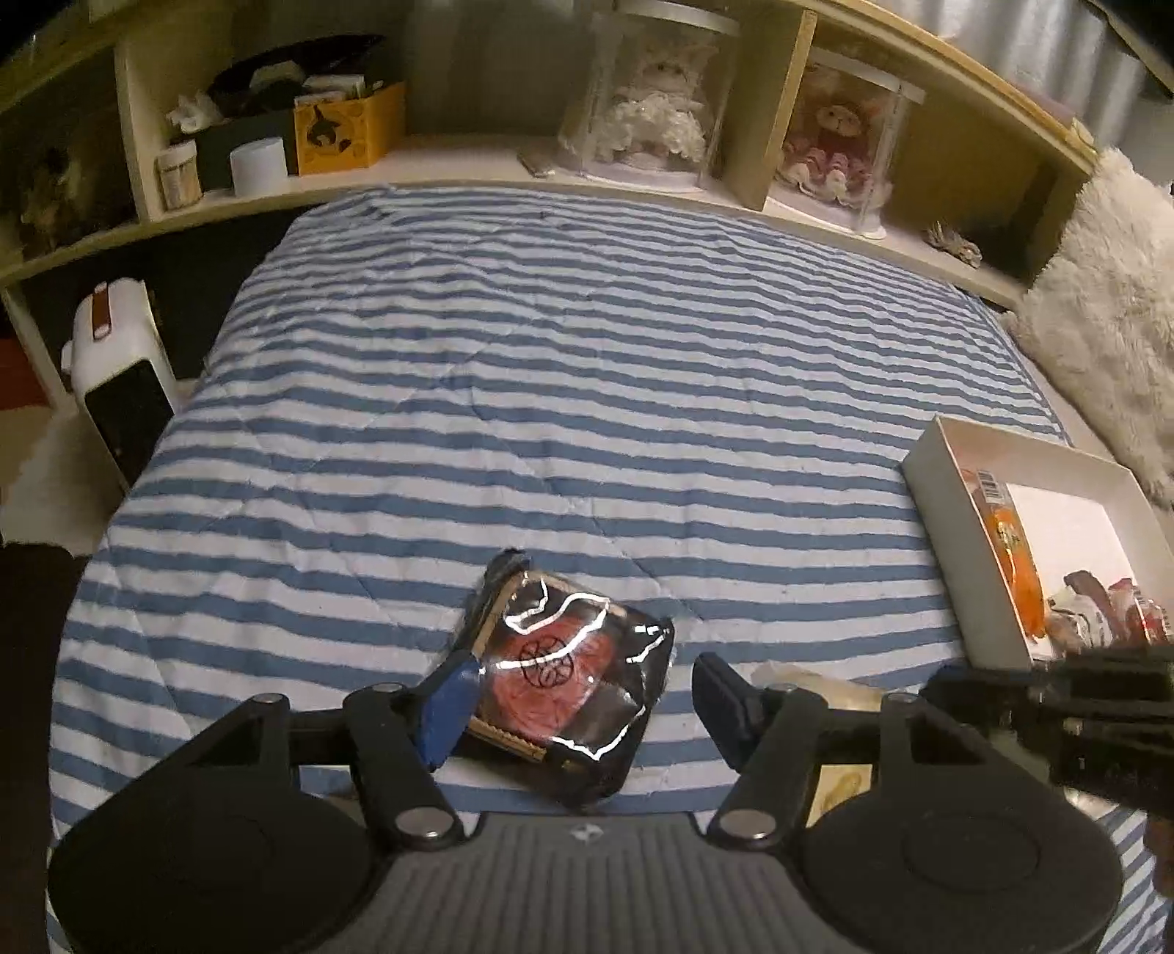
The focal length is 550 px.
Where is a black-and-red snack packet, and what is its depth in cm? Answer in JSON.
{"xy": [566, 676], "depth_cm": 18.2}
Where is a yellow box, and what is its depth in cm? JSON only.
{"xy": [345, 129], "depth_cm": 43.2}
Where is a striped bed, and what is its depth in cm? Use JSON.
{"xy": [588, 412], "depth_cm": 29.4}
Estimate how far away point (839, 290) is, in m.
0.444
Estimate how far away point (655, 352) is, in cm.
33.9
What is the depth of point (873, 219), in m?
0.530
